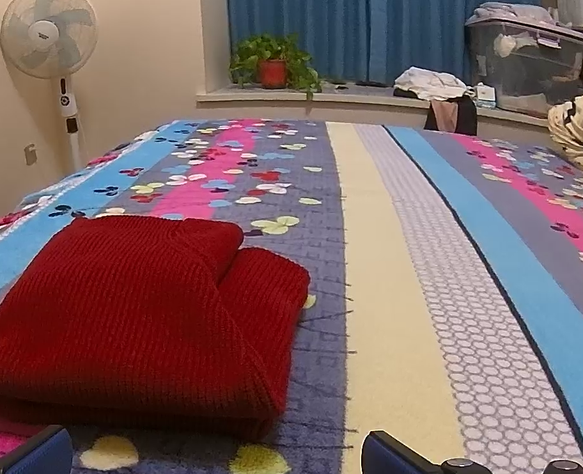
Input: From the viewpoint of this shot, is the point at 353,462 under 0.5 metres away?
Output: yes
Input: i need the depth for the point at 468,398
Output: Roughly 0.373 metres.
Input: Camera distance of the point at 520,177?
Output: About 1.174 metres.
